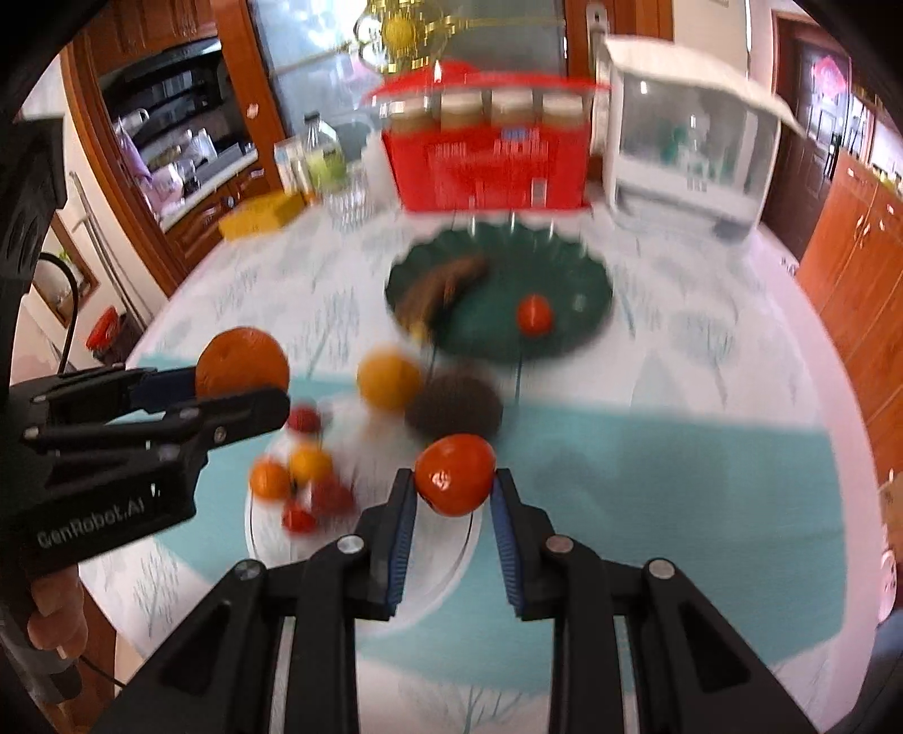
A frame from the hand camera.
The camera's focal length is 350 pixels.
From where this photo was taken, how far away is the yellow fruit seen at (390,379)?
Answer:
approximately 26.3 cm
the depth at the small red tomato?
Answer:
approximately 11.2 cm
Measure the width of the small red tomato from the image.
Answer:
approximately 2.8 cm
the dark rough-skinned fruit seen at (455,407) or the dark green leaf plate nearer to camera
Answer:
the dark rough-skinned fruit
